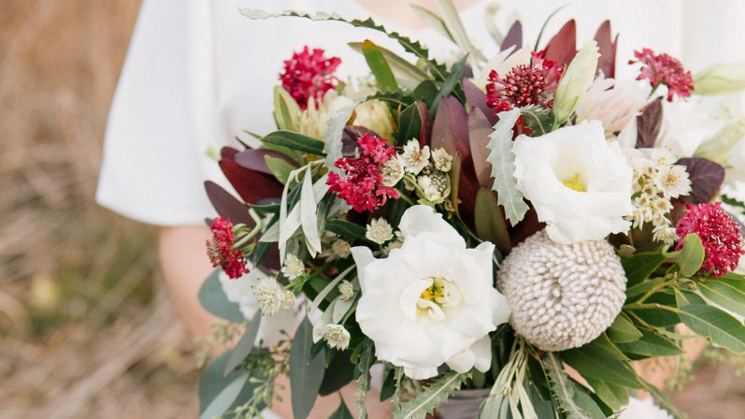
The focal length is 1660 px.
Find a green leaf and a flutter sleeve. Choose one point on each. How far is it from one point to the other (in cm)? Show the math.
Green leaf: at (358, 24), depth: about 97.9 cm
Flutter sleeve: at (743, 37), depth: about 125.9 cm
Gap across the image: about 28.8 cm
Depth gap = 125.9 - 97.9 = 28.0 cm
Total distance = sqrt(gap across the image^2 + depth gap^2) = sqrt(28.8^2 + 28.0^2) = 40.2 cm
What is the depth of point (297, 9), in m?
1.307
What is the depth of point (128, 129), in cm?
139.2
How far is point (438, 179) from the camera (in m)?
0.974
